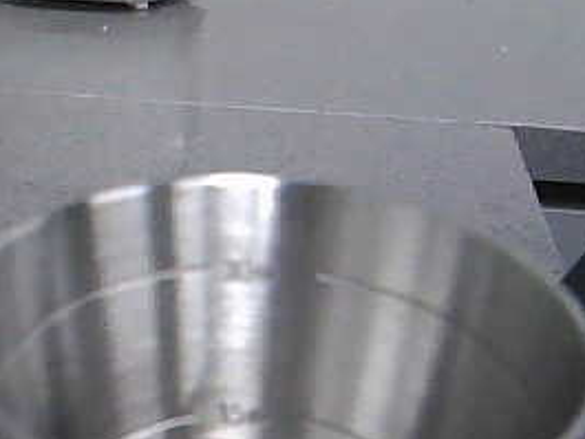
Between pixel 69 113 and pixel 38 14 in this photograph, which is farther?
pixel 38 14

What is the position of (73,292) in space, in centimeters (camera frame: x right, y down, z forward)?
(-2.1, 0.7, 10.2)

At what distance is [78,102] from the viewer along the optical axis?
0.709 meters

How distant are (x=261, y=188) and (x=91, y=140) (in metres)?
0.560

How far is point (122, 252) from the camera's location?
105 mm

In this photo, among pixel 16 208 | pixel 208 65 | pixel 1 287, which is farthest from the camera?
pixel 208 65

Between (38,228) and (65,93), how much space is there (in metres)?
0.643

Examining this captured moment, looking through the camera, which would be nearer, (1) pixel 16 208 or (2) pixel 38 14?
(1) pixel 16 208

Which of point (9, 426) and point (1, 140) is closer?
point (9, 426)

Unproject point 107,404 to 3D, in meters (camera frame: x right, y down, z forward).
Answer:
(-0.019, 0.019, 0.110)

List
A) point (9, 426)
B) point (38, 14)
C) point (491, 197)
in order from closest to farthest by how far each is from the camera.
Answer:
point (9, 426) < point (491, 197) < point (38, 14)

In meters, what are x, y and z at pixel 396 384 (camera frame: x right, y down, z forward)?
(0.011, 0.017, 0.112)

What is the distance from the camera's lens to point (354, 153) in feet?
2.190

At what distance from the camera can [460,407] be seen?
0.106 metres

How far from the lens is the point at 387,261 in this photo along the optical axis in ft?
0.357

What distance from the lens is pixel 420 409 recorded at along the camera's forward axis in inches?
4.36

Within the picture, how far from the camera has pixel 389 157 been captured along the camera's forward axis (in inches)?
26.31

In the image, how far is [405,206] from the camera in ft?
0.348

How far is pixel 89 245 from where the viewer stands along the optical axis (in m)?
0.102

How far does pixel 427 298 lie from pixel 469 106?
670 millimetres

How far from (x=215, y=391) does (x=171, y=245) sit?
0.019 meters

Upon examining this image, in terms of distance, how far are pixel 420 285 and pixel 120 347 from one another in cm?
3.1
